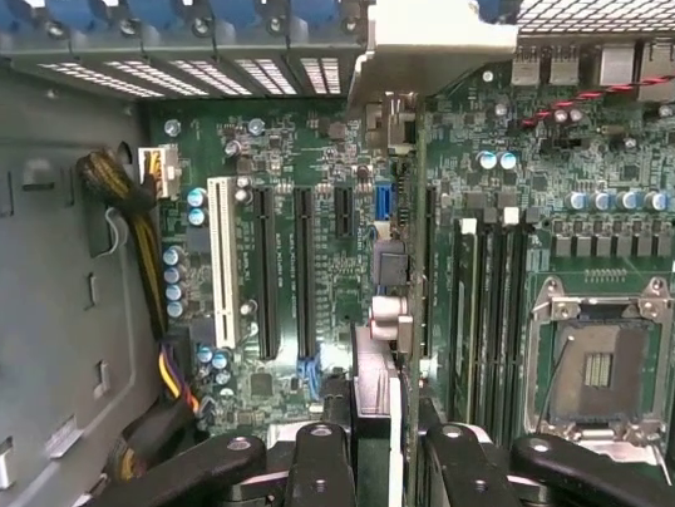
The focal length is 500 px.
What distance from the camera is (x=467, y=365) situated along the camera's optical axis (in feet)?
0.862

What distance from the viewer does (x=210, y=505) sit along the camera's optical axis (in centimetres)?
9.5

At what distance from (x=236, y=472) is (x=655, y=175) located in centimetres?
24.8

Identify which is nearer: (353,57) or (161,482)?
(161,482)

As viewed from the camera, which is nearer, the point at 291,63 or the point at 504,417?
the point at 291,63

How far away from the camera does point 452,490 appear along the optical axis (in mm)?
85

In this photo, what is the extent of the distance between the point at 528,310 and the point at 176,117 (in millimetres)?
206

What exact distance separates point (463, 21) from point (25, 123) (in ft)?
0.485

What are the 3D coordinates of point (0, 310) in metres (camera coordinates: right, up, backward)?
(-0.102, -0.017, -0.150)

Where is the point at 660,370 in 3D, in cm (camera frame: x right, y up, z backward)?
(17.5, -6.4, -26.3)

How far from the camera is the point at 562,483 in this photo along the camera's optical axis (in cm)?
9.3

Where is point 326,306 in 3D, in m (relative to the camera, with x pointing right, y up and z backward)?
(-0.006, -0.028, -0.260)

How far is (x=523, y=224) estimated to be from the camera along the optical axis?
0.239m

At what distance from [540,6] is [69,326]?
20.4cm

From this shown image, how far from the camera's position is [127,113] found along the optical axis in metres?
0.233

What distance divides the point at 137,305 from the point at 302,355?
0.284ft

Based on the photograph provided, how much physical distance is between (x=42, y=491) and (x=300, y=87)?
0.179 meters

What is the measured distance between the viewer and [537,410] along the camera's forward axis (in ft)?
0.877

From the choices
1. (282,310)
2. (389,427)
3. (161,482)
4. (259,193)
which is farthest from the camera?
(282,310)

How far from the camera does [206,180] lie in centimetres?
25.0

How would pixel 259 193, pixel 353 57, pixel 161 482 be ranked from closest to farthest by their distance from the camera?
1. pixel 161 482
2. pixel 353 57
3. pixel 259 193

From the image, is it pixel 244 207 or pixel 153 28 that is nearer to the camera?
pixel 153 28

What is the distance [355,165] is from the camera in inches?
9.74
